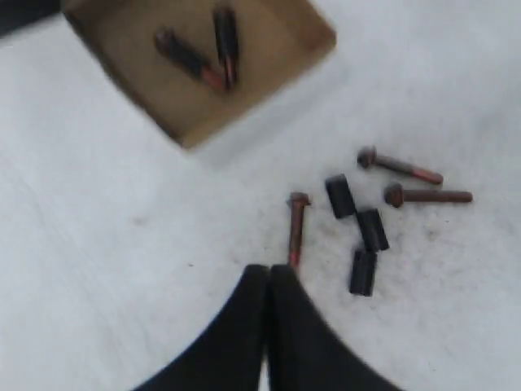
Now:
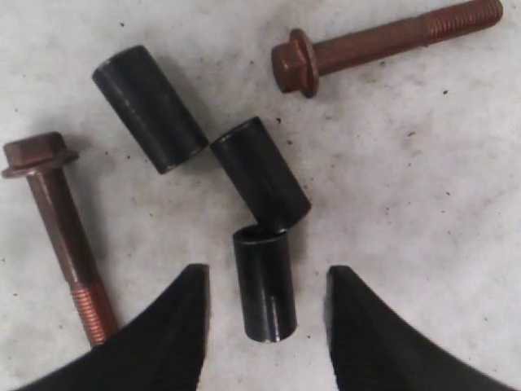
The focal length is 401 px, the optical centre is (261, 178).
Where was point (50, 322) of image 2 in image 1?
[256, 205]
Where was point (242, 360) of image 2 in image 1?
[329, 252]
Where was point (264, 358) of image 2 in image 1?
[339, 254]
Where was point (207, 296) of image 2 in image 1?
on the gripper
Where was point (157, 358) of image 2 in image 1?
on the gripper
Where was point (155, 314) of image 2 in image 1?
on the gripper
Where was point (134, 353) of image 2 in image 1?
on the gripper
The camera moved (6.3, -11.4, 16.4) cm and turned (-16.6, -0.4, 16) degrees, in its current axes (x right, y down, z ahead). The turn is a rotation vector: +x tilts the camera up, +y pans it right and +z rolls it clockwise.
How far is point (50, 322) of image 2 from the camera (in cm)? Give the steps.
Same point in image 1: (256, 205)
Lens distortion: small
Without the rotation = (256, 205) rotated by (16.6, 0.4, -16) degrees = (250, 89)
Parallax in y = 89 - 322 = -233 px
Pixels from centre = 89 - 178 = -89 px
Depth = (focal length * move down - pixels from centre * move ahead) / parallax = (401 * (-11.4) - (-89) * 16.4) / (-233) = (-4571.4 - (-1459.6)) / (-233) = -3111.8 / (-233) = 13.4 cm
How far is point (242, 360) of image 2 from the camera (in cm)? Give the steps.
Same point in image 1: (329, 252)
Lens distortion: small
Without the rotation = (329, 252) rotated by (16.6, 0.4, -16) degrees = (333, 114)
Parallax in y = 114 - 360 = -246 px
Pixels from centre = 114 - 178 = -64 px
Depth = (focal length * move down - pixels from centre * move ahead) / parallax = (401 * (-11.4) - (-64) * 16.4) / (-246) = (-4571.4 - (-1049.6)) / (-246) = -3521.8 / (-246) = 14.3 cm
